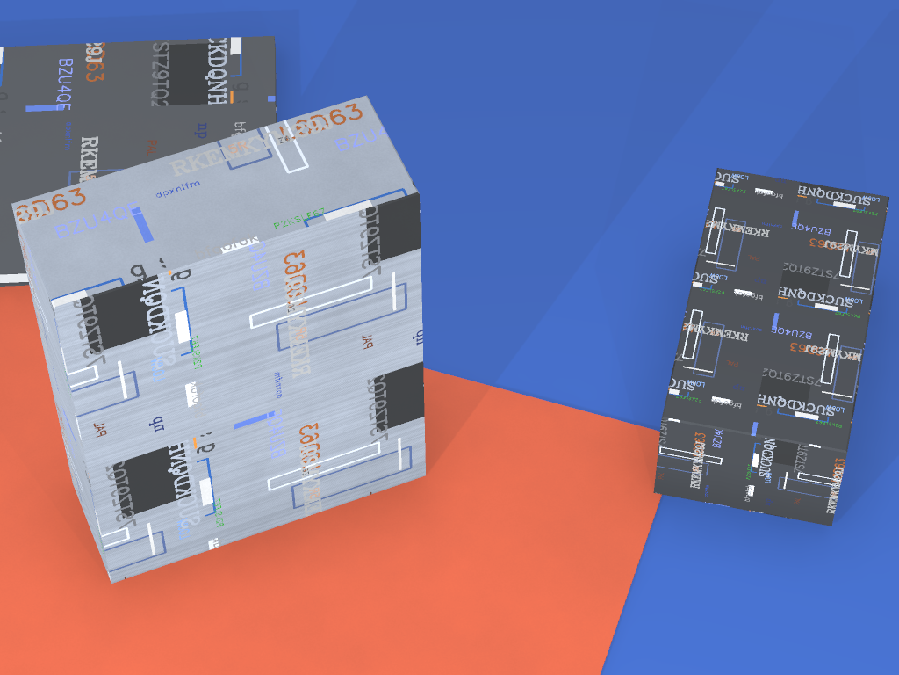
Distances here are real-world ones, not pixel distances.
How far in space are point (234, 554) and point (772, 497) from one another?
26.7 centimetres

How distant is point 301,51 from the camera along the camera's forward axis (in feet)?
4.803

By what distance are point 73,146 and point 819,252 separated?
41.8 centimetres

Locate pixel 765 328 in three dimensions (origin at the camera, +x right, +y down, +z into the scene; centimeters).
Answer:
(15.7, -0.5, 125.6)

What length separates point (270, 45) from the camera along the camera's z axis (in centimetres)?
145.0

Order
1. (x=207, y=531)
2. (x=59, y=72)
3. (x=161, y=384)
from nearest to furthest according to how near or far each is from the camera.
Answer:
1. (x=161, y=384)
2. (x=207, y=531)
3. (x=59, y=72)

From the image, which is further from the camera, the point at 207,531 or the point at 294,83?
the point at 294,83

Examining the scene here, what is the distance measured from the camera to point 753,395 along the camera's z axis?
1231mm

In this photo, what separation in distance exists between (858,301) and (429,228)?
0.814 ft

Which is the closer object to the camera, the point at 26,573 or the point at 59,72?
the point at 26,573

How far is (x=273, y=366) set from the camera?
1.161 meters

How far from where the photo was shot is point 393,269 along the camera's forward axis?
1142 mm

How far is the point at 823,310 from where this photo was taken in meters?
1.262

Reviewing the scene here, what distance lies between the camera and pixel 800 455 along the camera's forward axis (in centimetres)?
122.1

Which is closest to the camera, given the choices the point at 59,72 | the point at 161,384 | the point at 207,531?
the point at 161,384

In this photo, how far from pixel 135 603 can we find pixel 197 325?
186mm

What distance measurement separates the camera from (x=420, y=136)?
4.670 feet

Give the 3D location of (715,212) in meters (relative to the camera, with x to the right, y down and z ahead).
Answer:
(0.137, -0.064, 1.301)

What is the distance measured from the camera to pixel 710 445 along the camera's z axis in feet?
4.040

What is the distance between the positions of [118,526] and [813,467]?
335 mm

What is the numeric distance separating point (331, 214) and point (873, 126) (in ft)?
1.449

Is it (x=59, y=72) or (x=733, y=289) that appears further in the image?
(x=59, y=72)

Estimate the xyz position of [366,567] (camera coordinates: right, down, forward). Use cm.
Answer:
(-4.1, 11.3, 125.0)
